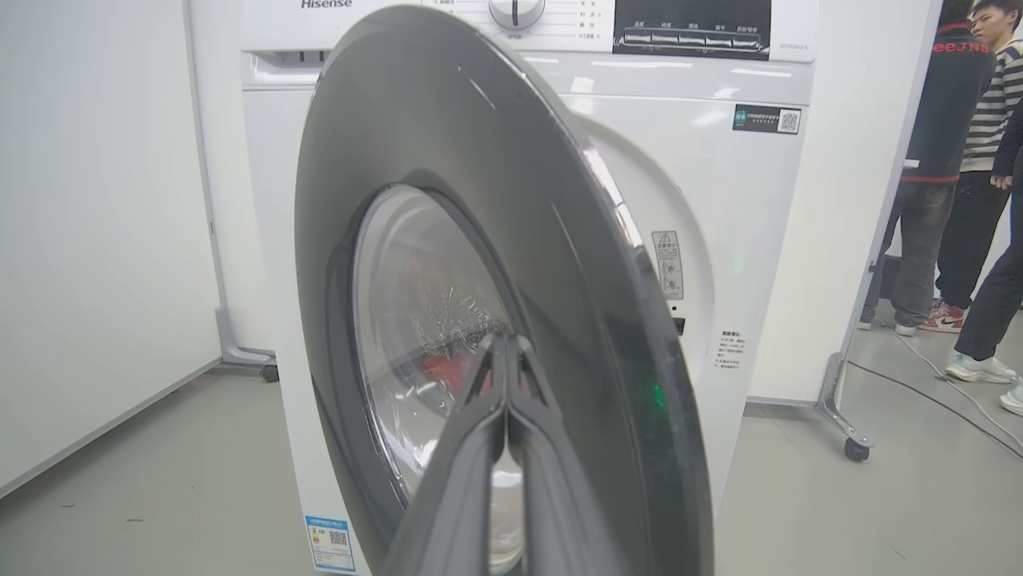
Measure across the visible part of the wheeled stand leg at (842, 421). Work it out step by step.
Real size ≈ 23.8 cm
Opposite edges: (826, 371), (855, 460)
Size in pixels = √((855 - 826)² + (460 - 371)²) = 94 px
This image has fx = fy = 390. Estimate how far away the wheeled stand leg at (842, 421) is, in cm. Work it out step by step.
Distance = focal length · real size / size in pixels = 390 · 23.8 / 94 = 98.7 cm
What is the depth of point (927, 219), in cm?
175.7
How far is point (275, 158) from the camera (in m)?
0.433
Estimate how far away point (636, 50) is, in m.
0.369
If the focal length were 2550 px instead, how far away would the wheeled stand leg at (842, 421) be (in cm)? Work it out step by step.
Distance = focal length · real size / size in pixels = 2550 · 23.8 / 94 = 645.6 cm
